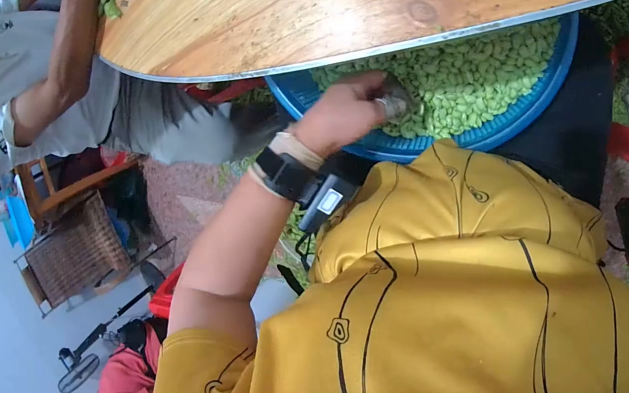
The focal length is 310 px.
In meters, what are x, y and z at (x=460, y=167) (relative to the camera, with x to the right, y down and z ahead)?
(0.131, -0.027, 0.252)

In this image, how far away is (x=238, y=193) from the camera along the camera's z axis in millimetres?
285

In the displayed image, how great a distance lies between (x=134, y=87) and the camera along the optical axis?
0.581 m

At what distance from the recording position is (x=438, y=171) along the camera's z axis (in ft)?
0.888

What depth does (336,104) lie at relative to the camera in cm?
29.0

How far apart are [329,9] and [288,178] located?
15.5cm

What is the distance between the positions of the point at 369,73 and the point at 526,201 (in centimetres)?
20.1

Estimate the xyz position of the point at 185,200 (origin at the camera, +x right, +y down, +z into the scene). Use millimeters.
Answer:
(-709, 16, 1561)

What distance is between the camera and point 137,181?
172.1 centimetres

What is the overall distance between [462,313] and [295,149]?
202 millimetres

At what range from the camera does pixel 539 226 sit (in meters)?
0.195

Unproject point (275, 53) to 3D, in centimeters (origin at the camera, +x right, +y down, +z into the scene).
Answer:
(-3.5, -11.5, 22.8)

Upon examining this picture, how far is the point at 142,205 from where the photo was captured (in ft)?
5.863

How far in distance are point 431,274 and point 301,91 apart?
320 mm

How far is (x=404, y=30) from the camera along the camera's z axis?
182 millimetres

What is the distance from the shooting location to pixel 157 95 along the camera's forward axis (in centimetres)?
57.9
